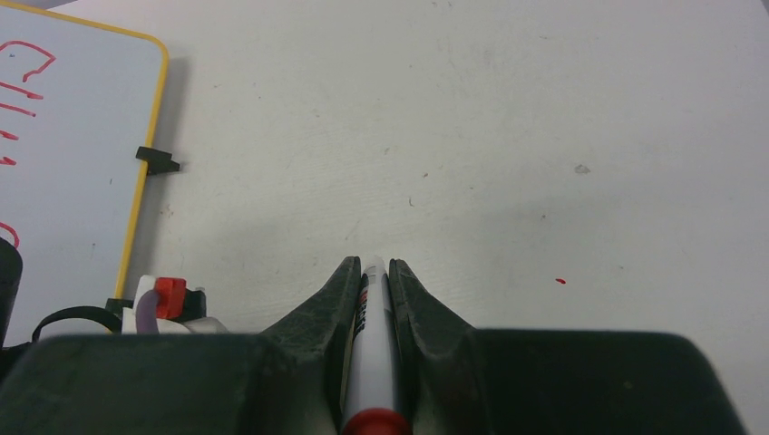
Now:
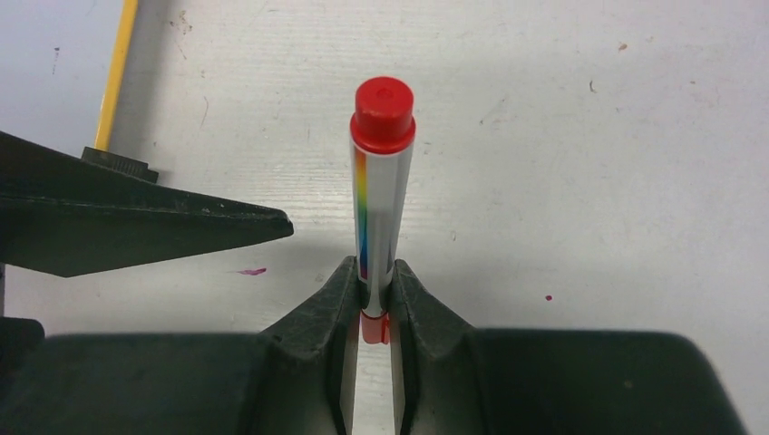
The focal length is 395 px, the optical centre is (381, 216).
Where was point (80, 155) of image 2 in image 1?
[104, 305]
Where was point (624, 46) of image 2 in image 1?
[426, 175]
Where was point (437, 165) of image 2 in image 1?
[322, 271]
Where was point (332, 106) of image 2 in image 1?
[256, 245]
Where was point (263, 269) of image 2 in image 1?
hidden
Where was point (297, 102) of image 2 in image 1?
[236, 247]
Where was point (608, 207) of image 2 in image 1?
[432, 278]
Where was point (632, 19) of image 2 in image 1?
[428, 158]
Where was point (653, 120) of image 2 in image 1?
[451, 216]
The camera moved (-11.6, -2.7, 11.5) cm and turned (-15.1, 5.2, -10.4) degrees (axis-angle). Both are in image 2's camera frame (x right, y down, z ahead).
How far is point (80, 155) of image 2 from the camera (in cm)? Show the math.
Same point in image 1: (104, 305)
Lens distortion: small
Corrected for the turn = (104, 305) rotated by (15.1, -5.2, 10.4) degrees = (46, 145)
Parallax in x = 46 - 80 = -34 px
Pixels from centre = 46 - 381 = -335 px
Depth = (focal length * move right - pixels from centre * move ahead) / parallax = (395 * (-11.6) - (-335) * 11.5) / (-34) = (-4582 - (-3852.5)) / (-34) = -729.5 / (-34) = 21.5 cm
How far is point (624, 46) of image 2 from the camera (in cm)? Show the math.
Same point in image 1: (426, 175)
Lens distortion: small
Corrected for the turn = (426, 175) rotated by (15.1, -5.2, 10.4) degrees = (408, 72)
Parallax in x = 408 - 624 = -216 px
Pixels from centre = 408 - 381 = 27 px
Depth = (focal length * move right - pixels from centre * move ahead) / parallax = (395 * (-11.6) - 27 * 11.5) / (-216) = (-4582 - 310.5) / (-216) = -4892.5 / (-216) = 22.7 cm
